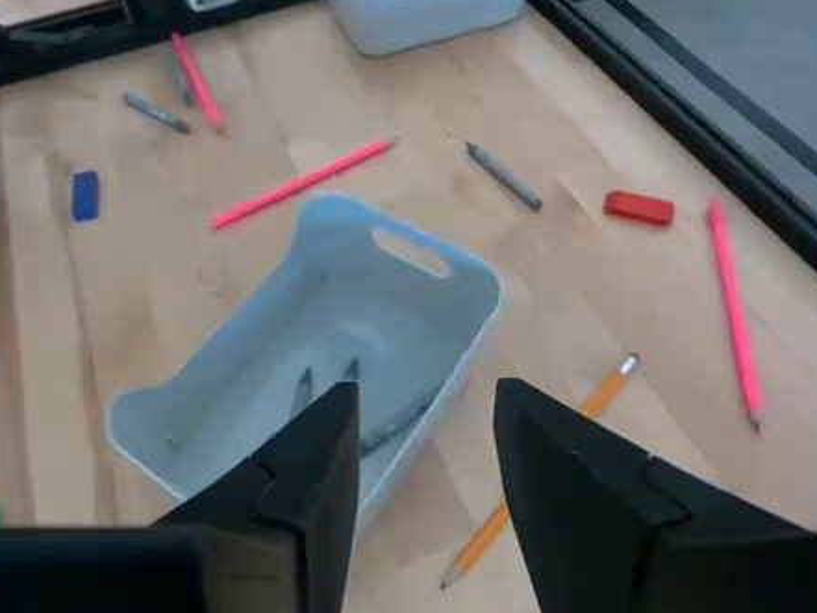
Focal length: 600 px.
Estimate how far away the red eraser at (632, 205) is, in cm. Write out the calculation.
True span ≈ 4.9 cm
Edge pixels: (607, 200), (674, 215)
Apparent span = √((674 − 607)² + (215 − 200)²) = 69 px
Depth = focal length × true span ÷ apparent span = 600 × 4.9 ÷ 69 = 42.6 cm
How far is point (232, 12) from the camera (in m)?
0.62
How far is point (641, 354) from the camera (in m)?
0.39
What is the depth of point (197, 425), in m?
0.37
